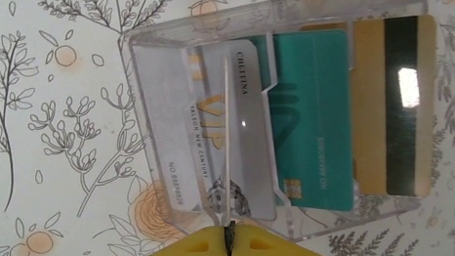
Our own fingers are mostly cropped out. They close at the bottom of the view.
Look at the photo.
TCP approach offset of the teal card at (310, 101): 3.1 inches.
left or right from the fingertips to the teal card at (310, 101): Right.
